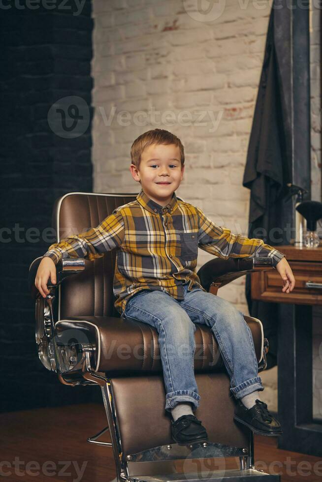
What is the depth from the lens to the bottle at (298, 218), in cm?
384.4
